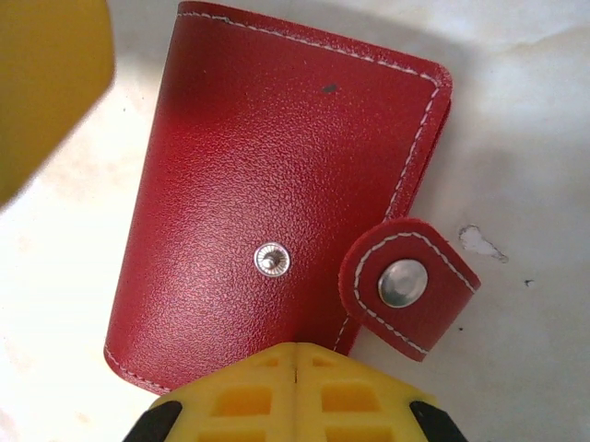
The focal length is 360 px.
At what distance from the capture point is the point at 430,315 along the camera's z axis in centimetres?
6.9

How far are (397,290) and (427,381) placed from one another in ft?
0.146

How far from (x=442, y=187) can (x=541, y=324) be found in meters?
0.039

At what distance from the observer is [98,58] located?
6.0 cm

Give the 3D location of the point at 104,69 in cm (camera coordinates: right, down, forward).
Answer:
(-3.3, -2.7, 6.3)

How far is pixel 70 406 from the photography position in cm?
15.2

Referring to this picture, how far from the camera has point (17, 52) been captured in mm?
43

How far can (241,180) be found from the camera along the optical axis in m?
0.088

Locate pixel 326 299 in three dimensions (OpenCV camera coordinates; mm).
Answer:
(8, 18, 88)

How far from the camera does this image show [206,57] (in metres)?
0.087

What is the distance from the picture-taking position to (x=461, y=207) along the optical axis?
87mm

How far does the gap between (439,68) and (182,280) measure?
7.9cm

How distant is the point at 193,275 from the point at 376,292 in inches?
2.04

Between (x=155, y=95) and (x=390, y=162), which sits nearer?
(x=390, y=162)

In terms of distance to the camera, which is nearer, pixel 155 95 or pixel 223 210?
pixel 223 210

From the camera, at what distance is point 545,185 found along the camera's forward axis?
0.080m

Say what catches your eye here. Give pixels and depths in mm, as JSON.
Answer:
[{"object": "closed red wallet", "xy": [268, 184], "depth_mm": 86}]
